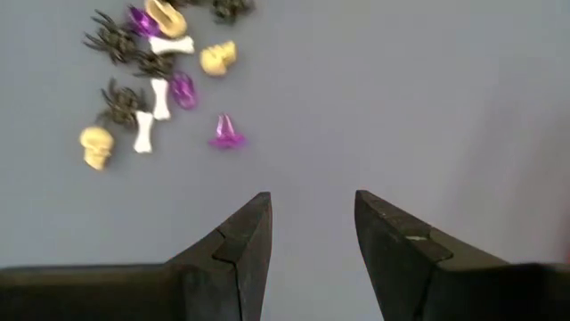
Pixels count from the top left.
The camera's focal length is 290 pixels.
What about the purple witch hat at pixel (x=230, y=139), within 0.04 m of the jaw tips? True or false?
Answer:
False.
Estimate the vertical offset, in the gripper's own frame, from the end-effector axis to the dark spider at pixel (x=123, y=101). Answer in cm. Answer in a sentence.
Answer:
The TCP, moving up or down in the end effector's frame to center on the dark spider at pixel (x=123, y=101), needs to go 2.8 cm up.
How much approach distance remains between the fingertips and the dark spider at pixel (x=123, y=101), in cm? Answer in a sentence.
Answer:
Counting only the direction the gripper points, the dark spider at pixel (x=123, y=101) is ahead of the jaw tips by 8.3 cm.
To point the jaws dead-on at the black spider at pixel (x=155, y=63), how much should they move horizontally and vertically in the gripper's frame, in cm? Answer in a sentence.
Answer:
The alignment correction needed for the black spider at pixel (x=155, y=63) in the gripper's own frame is 9.1 cm left and 5.0 cm up.
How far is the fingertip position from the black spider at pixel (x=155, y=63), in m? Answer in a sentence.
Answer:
The straight-line distance between the gripper tips and the black spider at pixel (x=155, y=63) is 0.139 m.
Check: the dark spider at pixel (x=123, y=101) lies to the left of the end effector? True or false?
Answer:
True.
